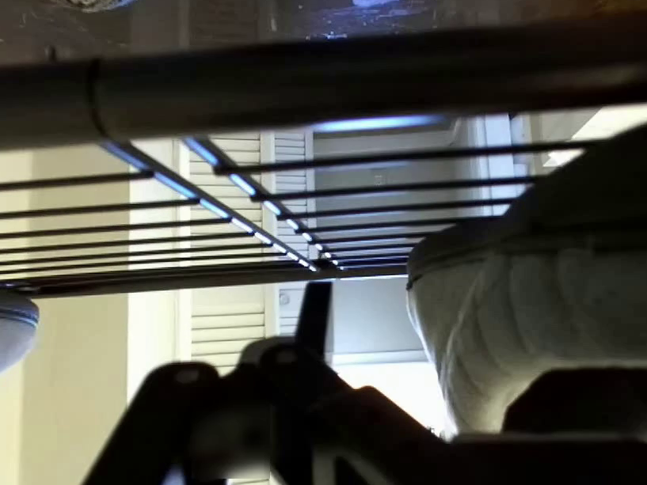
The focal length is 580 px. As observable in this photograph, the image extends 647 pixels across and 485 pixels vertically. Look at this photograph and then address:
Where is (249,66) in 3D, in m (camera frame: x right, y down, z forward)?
(-0.012, -0.028, 0.092)

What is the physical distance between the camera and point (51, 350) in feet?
3.918

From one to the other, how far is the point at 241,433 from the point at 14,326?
11.31 inches

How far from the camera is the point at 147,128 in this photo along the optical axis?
0.097 metres

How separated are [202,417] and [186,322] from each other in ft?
4.752

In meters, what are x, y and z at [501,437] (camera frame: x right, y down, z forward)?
(0.030, 0.032, 0.095)

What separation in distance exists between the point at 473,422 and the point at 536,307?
0.071m

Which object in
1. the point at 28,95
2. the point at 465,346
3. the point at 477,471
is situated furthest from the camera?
the point at 465,346

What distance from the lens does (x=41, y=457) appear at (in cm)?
116.7

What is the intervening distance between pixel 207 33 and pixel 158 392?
0.300 m

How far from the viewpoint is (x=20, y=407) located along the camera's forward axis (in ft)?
3.892

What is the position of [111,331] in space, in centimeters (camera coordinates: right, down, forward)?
(-41.8, 17.6, 118.8)

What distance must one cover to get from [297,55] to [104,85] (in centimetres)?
3.1

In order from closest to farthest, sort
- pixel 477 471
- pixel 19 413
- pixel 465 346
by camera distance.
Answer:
pixel 477 471 → pixel 465 346 → pixel 19 413

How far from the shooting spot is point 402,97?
0.090 m

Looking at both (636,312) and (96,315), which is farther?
(96,315)

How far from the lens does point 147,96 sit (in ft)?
0.309

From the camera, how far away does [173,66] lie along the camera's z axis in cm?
9.4

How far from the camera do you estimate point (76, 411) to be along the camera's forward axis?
46.14 inches

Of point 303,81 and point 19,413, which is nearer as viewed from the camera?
point 303,81

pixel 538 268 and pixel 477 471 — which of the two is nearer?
pixel 477 471

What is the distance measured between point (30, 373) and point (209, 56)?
126.4 cm

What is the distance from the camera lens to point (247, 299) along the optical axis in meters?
1.564
